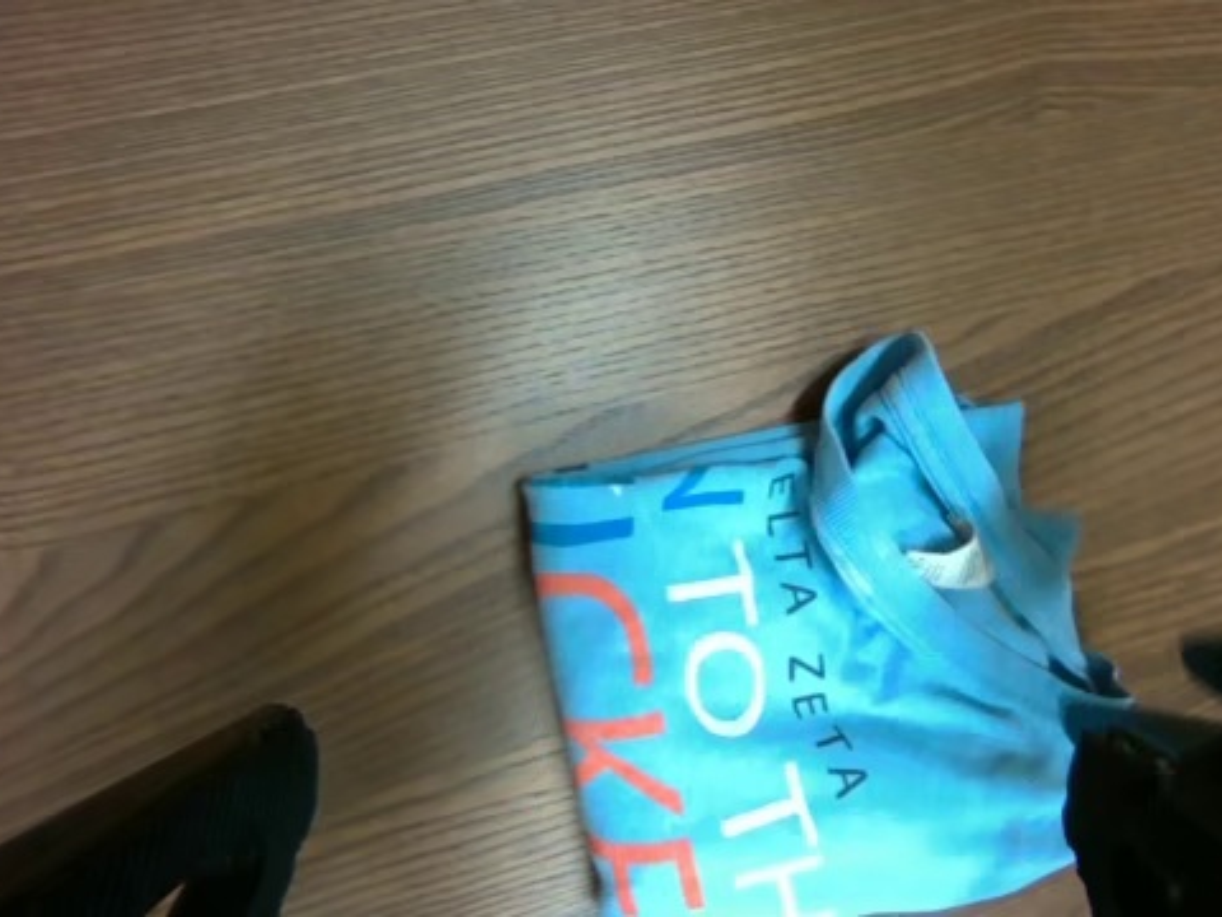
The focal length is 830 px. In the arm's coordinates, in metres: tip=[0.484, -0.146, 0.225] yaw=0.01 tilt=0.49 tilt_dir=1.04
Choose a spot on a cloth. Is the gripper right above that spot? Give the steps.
Cloth: at (823, 663)
Going straight down, the gripper lands at: (541, 526)
Error right in the picture: about 0.106 m
Error up in the picture: about -0.055 m
Picture right, in the arm's axes = (cos(yaw), sin(yaw)) = (cos(0.01), sin(0.01)) = (1.000, 0.010)
Picture up, in the arm's axes = (-sin(yaw), cos(yaw)) = (-0.010, 1.000)
Move = error right * picture right + error up * picture up = 0.106 * (1.000, 0.010) + (-0.055) * (-0.010, 1.000) = (0.107, -0.054) m
Goal = tip + move = (0.484, -0.146) + (0.107, -0.054) = (0.591, -0.200) m
Distance to move = sqrt(0.107^2 + (-0.054)^2) = 0.120 m
Lined up (within 0.02 m)? 0.120 >= 0.02, so no
